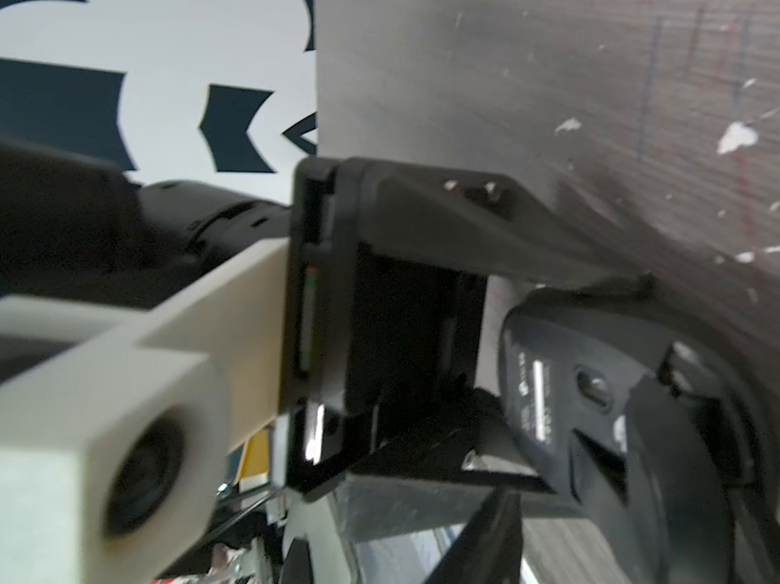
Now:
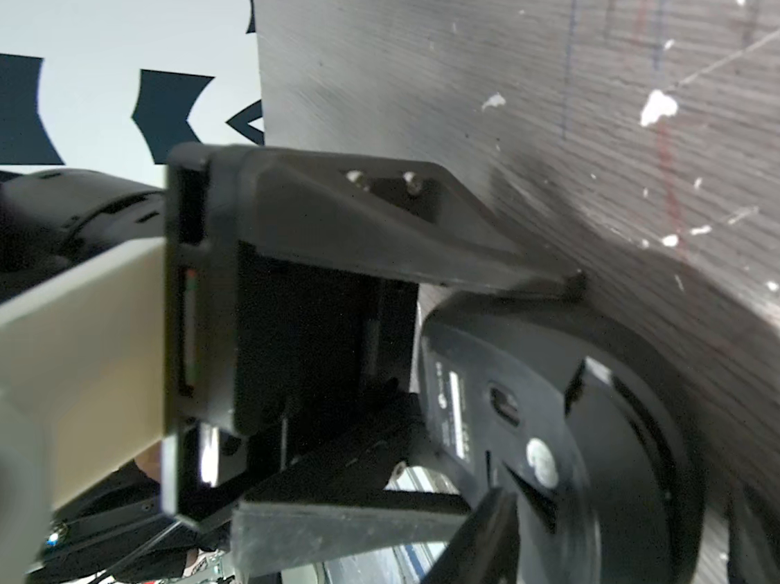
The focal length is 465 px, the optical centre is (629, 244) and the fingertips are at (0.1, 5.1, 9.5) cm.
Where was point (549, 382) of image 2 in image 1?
[642, 364]
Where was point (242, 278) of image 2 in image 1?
[358, 274]
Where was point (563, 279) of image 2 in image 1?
[637, 278]
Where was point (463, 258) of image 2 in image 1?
[550, 258]
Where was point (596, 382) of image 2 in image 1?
[684, 365]
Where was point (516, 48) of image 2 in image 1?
[593, 79]
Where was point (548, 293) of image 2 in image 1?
[624, 290]
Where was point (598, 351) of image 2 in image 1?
[684, 337]
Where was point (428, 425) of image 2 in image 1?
[506, 412]
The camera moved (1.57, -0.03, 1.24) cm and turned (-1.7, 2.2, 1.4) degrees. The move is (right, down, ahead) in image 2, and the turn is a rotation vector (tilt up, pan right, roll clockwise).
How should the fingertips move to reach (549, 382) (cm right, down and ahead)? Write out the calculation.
In image 1: (642, 364)
Lens distortion: small
With the camera's turn undone = (642, 364) rotated by (1.7, -2.2, -1.4) degrees = (627, 349)
Parallax in x = 627 − 549 = 78 px
Pixels from centre = 627 − 629 = -2 px
Depth = (focal length × move right − pixels from centre × move ahead) / parallax = (465 × 1.57 − (-2) × 1.24) / 78 = (730.05 − (-2.48)) / 78 = 732.53 / 78 = 9.4 cm
Right of the camera ≈ -1.6 cm
Down from the camera ≈ 2.6 cm
Offset = (right, down, depth) − fingertips = (-1.6, 2.6, 9.4) − (0.1, 5.1, 9.5) = (-1.7, -2.5, -0.1) cm
Would closing now pinch that exact spot? no
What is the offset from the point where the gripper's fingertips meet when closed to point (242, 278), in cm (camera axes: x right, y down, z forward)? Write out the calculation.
In image 1: (358, 274)
Lens distortion: small
With the camera's turn undone = (358, 274) rotated by (1.7, -2.2, -1.4) degrees = (335, 268)
Parallax in x = 335 − 242 = 93 px
Pixels from centre = 335 − 629 = -294 px
Depth = (focal length × move right − pixels from centre × move ahead) / parallax = (465 × 1.57 − (-294) × 1.24) / 93 = (730.05 − (-364.56)) / 93 = 1094.61 / 93 = 11.8 cm
Right of the camera = (x − centre x) × depth / focal length = (242 − 629) × 11.8 / 465 = -9.8 cm
Down from the camera = (y − centre y) × depth / focal length = (278 − 244) × 11.8 / 465 = 0.9 cm
Offset = (right, down, depth) − fingertips = (-9.8, 0.9, 11.8) − (0.1, 5.1, 9.5) = (-9.9, -4.2, 2.3) cm
Would closing now pinch that exact spot? no
